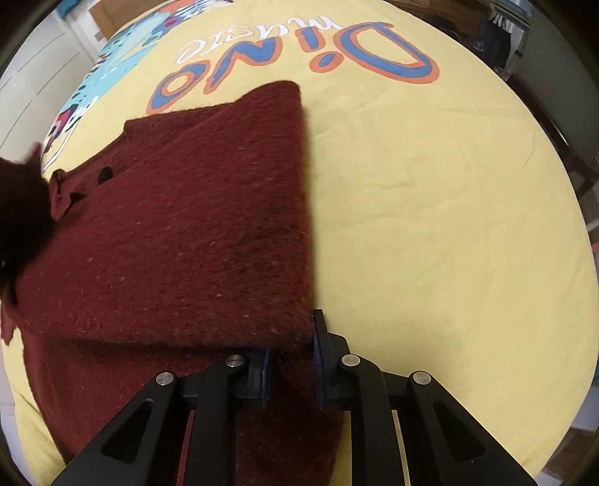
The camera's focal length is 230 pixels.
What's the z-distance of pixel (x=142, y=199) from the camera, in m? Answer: I'd estimate 0.131m.
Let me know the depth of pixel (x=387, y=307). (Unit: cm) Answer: It's about 11.5cm away.
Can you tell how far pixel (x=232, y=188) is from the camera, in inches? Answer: It's 4.6in away.
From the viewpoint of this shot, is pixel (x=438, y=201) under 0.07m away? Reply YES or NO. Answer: NO
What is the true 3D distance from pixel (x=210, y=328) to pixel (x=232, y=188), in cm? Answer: Somewhere around 7.3cm.
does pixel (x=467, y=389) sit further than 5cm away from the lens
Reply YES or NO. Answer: YES
